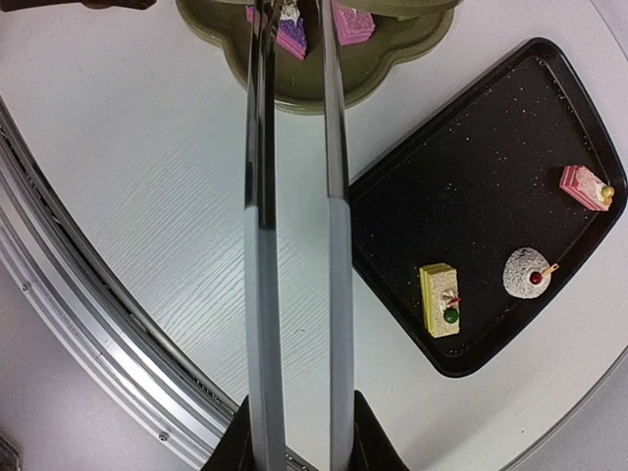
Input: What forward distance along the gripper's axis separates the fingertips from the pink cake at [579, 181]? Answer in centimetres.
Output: 21.1 centimetres
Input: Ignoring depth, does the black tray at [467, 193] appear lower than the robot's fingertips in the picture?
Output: no
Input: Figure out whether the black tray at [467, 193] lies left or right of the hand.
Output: right
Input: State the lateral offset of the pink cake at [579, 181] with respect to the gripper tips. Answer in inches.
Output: 11.6 inches to the right
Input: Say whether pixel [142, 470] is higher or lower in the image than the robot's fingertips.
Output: lower
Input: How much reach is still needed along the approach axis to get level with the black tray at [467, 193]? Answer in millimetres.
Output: 235 millimetres
